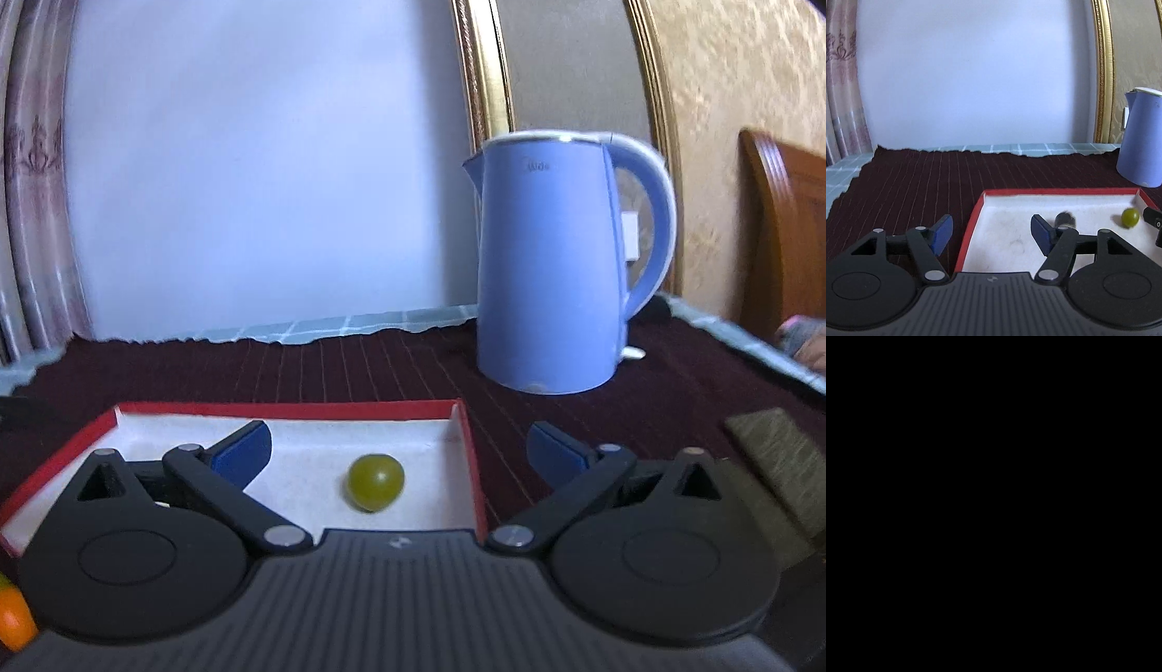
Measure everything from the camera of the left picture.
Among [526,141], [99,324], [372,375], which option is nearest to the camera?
[526,141]

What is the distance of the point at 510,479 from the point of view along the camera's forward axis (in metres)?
0.235

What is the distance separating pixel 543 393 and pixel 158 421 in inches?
13.67

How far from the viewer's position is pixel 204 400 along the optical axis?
365 millimetres

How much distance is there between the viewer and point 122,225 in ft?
2.702

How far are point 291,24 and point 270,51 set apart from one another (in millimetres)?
84

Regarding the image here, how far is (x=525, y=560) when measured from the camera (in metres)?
0.051

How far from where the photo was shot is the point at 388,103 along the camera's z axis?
68.9 centimetres

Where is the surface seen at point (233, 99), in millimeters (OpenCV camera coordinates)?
(-408, -545, 703)

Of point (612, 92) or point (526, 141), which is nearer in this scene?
point (526, 141)

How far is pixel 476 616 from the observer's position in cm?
4.1

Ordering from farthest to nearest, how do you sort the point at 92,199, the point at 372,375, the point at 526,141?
the point at 92,199
the point at 372,375
the point at 526,141

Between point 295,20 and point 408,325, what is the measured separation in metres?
0.745

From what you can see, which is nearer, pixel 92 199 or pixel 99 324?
pixel 92 199

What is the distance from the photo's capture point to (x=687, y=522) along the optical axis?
0.169 feet

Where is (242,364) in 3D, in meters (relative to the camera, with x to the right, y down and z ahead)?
(-0.209, 0.036, 0.446)

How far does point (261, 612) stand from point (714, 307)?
95.7cm

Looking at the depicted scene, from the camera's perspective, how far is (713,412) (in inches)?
10.03

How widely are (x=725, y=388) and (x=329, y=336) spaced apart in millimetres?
494

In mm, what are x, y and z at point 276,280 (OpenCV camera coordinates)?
(-310, -125, 841)

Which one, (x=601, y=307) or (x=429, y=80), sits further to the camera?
(x=429, y=80)

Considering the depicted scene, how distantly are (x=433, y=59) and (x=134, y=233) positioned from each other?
34.09 inches

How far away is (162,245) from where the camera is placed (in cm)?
83.6
